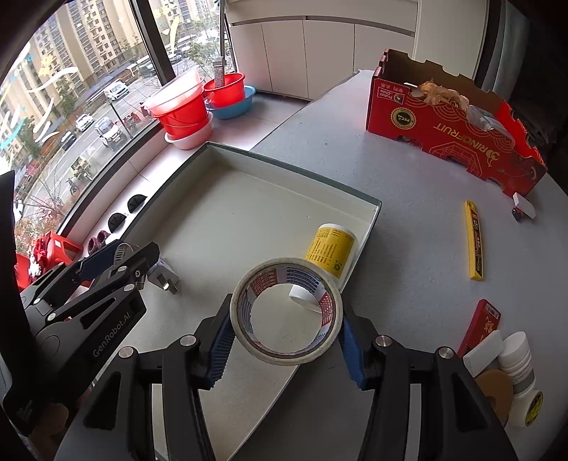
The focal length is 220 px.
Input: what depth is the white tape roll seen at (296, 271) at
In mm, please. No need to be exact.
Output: Roughly 109 millimeters.
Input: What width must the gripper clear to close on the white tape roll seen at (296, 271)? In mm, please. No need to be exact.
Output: Maybe 51 millimeters.
